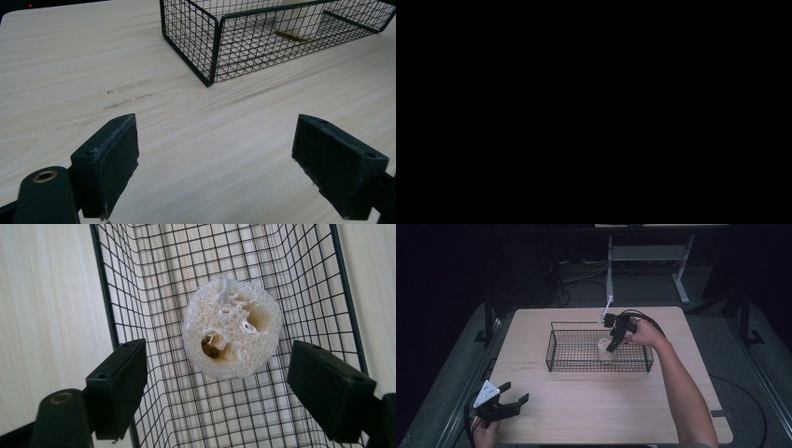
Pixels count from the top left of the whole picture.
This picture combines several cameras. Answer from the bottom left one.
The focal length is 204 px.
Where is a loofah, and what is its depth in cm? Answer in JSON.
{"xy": [232, 330], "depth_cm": 12.0}
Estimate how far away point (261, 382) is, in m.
0.20
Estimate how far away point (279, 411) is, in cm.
19.8
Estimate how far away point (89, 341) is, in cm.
20.7
